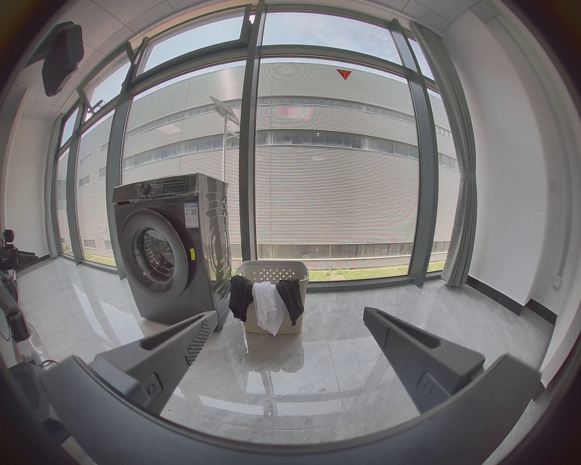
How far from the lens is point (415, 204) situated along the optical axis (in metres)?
1.15

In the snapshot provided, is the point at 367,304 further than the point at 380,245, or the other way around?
the point at 380,245

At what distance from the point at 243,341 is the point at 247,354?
96 millimetres

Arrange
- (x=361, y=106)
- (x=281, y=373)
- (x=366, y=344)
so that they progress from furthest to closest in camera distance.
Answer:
(x=361, y=106)
(x=366, y=344)
(x=281, y=373)

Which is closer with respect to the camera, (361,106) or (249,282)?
(249,282)

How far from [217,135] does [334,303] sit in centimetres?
155.3

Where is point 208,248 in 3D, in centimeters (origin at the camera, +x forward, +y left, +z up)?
(69.7, 39.0, -8.1)

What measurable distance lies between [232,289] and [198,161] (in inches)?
40.66

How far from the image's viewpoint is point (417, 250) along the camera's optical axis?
1176 mm

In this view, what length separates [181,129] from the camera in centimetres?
102.7

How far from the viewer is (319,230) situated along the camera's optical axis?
1180 mm

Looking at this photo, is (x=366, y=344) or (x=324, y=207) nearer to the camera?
(x=366, y=344)

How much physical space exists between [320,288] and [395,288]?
67.9cm

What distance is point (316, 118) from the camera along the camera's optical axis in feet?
3.30

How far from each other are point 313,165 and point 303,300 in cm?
89.6

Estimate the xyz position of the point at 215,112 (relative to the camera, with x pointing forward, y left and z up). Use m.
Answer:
(1.010, 0.606, 0.965)

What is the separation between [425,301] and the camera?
3.060 feet

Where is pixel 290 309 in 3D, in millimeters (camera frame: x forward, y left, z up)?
(657, -4, -346)

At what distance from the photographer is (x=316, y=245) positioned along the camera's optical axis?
1.20m

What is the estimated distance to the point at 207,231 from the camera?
2.274ft

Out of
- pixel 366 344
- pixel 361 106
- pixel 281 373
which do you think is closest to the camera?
pixel 281 373

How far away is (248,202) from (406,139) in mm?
1413

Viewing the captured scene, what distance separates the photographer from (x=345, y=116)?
1.00m
